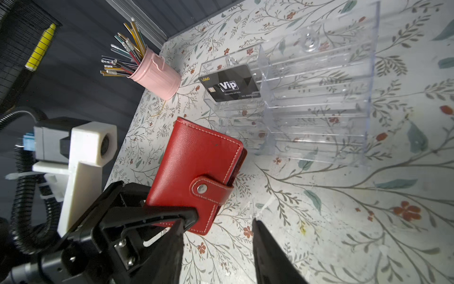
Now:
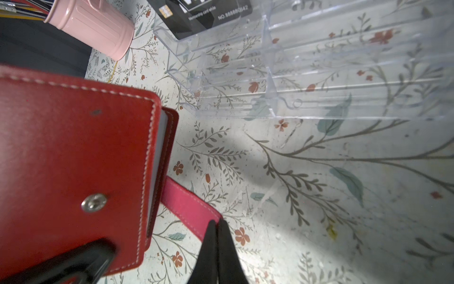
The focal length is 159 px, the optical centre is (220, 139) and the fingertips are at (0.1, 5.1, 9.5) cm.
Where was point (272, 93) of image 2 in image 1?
[272, 140]
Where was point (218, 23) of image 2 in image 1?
[241, 98]
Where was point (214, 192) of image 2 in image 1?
[231, 201]
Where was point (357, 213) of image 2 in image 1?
[317, 218]
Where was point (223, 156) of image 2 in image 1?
[239, 177]
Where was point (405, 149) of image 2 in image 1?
[344, 182]
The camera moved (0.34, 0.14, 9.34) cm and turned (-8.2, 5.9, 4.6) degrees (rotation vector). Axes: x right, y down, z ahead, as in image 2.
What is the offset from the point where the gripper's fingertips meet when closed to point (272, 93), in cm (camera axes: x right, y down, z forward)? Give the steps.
In image 1: (272, 140)
Lens distortion: small, but non-square pixels can throw off triangulation
Estimated depth ≈ 15.3 cm
Right of the camera ≈ 5.0 cm
Down from the camera ≈ -4.2 cm
Offset = (right, down, depth) − fingertips = (5.0, -4.2, 15.3) − (0.1, 5.1, 9.5) = (4.9, -9.3, 5.8) cm
If I closed now, would that point be between the fingertips? no
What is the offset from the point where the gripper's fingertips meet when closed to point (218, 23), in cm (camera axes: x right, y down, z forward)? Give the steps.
In image 1: (241, 98)
Lens distortion: small
With the camera's turn undone = (241, 98) rotated by (8.2, -5.9, -4.6) degrees = (221, 72)
Parallax in y = 72 − 23 = 49 px
Pixels from centre = 72 − 139 = -67 px
Depth = (focal length × move down − pixels from centre × move ahead) ÷ parallax = (159 × 0.14 − (-67) × 9.34) ÷ 49 = (22.26 − (-625.78)) ÷ 49 = 648.04 ÷ 49 = 13.2 cm
Right of the camera ≈ -0.1 cm
Down from the camera ≈ -9.0 cm
Offset = (right, down, depth) − fingertips = (-0.1, -9.0, 13.2) − (0.1, 5.1, 9.5) = (-0.2, -14.1, 3.7) cm
If I closed now, would that point be between the fingertips? no
